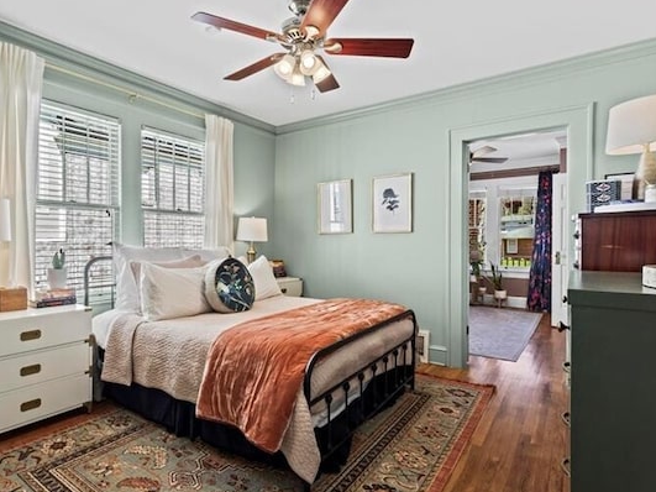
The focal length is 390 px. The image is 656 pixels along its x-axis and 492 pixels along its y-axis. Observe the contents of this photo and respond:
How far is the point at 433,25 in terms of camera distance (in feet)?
8.94

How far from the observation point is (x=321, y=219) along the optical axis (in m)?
4.72

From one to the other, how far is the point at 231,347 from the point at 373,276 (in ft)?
8.18

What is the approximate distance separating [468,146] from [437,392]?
7.79ft

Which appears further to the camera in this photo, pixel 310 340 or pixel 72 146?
pixel 72 146

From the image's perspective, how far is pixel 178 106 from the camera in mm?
3866

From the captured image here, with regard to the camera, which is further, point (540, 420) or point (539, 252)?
point (539, 252)

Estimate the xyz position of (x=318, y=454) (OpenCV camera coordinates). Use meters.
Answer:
(-0.05, 0.96, 1.79)

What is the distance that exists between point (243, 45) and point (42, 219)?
2047mm

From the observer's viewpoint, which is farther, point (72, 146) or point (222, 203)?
point (222, 203)

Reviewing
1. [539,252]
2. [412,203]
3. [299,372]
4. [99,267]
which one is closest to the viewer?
[299,372]

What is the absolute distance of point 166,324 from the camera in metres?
2.52

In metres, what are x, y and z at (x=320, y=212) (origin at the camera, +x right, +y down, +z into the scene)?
(-0.10, -0.41, 4.73)

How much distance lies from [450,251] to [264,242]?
7.60 ft

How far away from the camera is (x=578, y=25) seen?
277cm

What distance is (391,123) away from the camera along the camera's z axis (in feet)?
13.8

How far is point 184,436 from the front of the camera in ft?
7.80

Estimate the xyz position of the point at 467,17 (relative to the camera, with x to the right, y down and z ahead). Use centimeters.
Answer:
(93, -152, 264)

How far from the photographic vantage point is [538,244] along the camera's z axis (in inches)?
273

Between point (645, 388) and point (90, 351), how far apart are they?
9.90 feet

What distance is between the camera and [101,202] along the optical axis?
10.8 feet

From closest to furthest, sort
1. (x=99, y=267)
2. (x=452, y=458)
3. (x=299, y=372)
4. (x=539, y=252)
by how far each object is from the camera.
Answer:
(x=299, y=372) → (x=452, y=458) → (x=99, y=267) → (x=539, y=252)

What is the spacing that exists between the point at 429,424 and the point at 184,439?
158 centimetres
